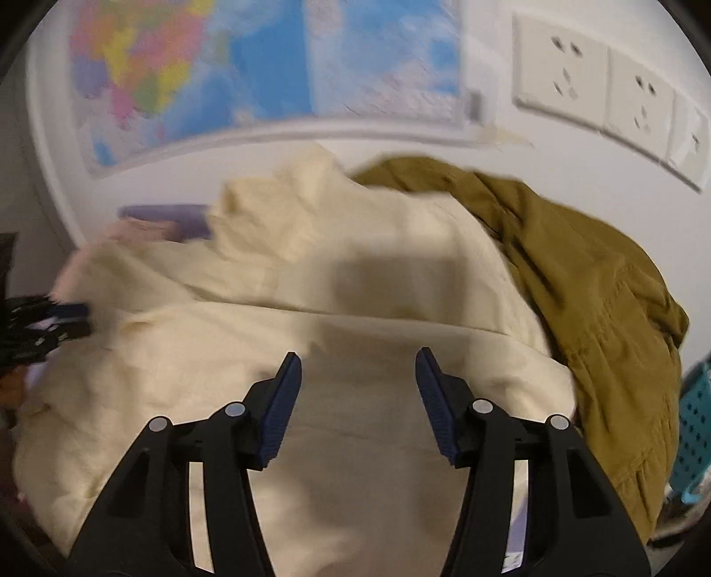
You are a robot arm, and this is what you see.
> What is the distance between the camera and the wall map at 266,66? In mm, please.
The depth is 193 mm.
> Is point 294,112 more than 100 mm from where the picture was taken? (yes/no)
yes
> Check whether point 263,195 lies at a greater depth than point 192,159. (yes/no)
no
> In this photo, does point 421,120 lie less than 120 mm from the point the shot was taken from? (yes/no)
no
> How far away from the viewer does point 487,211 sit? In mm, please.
That's 178 mm.
